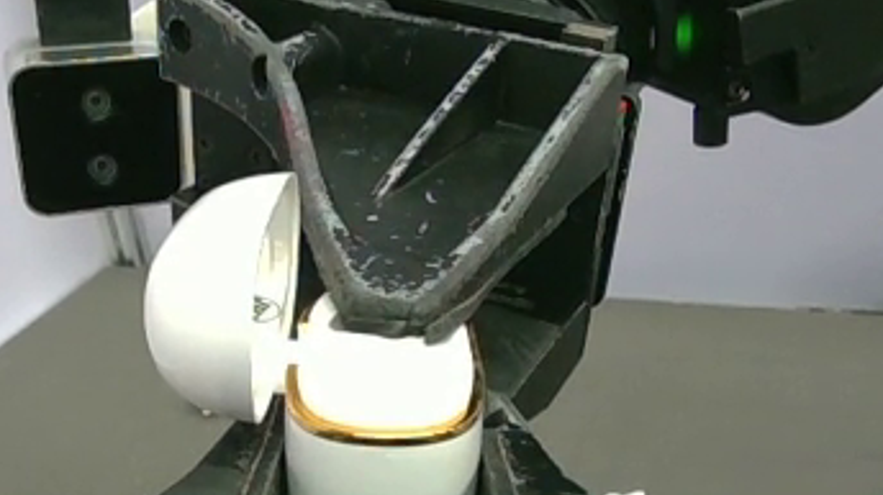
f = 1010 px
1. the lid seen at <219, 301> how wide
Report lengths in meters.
Close to 0.021m.
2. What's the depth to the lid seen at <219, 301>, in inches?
I'd estimate 5.4in.
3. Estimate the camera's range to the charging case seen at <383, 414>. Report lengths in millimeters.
Roughly 117mm from the viewpoint.
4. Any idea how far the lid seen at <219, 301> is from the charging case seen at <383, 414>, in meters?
About 0.032m.
